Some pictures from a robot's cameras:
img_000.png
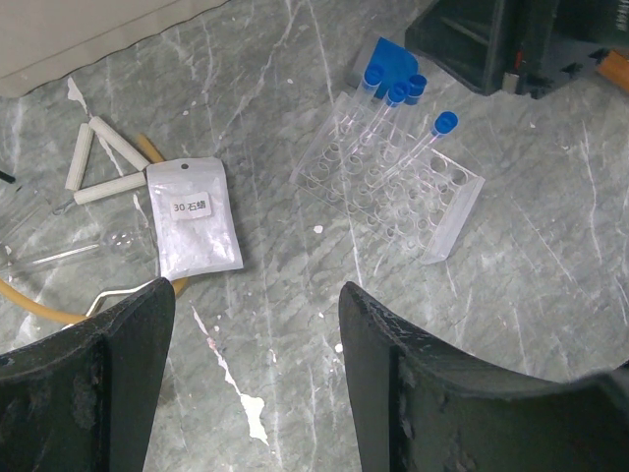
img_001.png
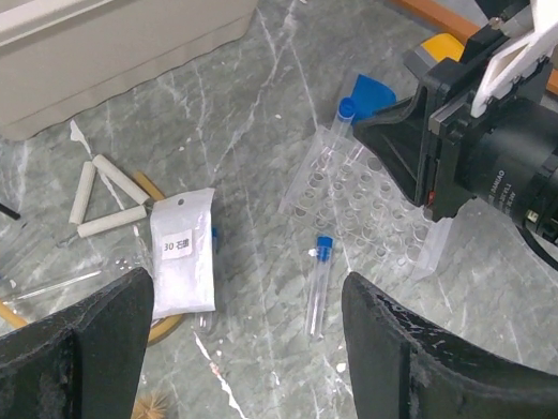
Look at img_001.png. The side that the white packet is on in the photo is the left.
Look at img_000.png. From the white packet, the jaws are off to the right as seen in the photo.
